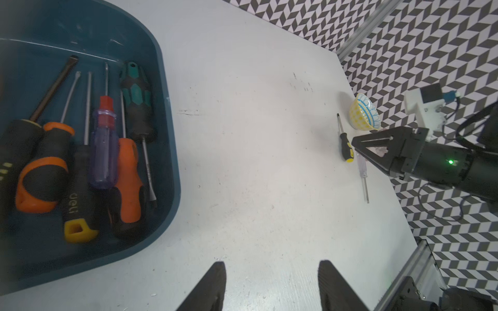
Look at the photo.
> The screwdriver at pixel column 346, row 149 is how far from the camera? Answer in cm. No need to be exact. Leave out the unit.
47
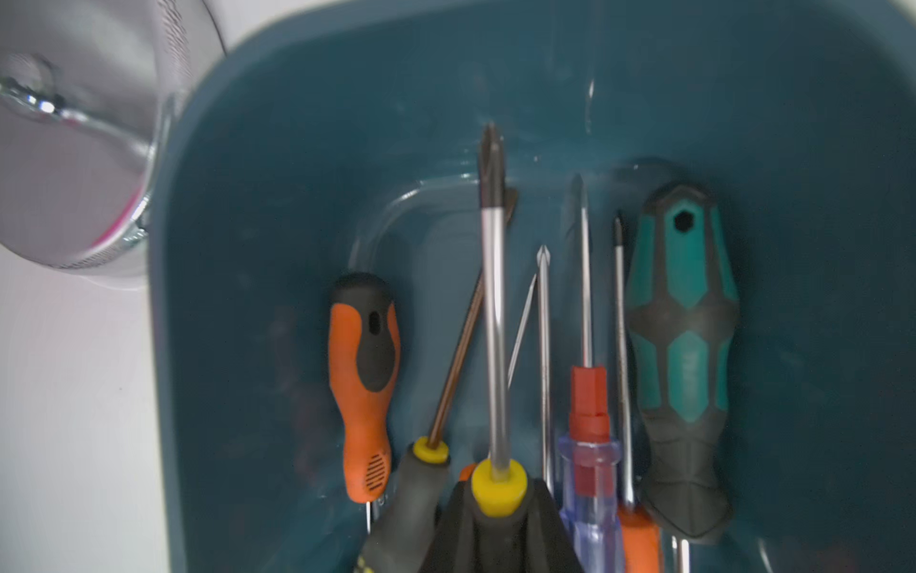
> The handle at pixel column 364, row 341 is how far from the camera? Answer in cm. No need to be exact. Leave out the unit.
12
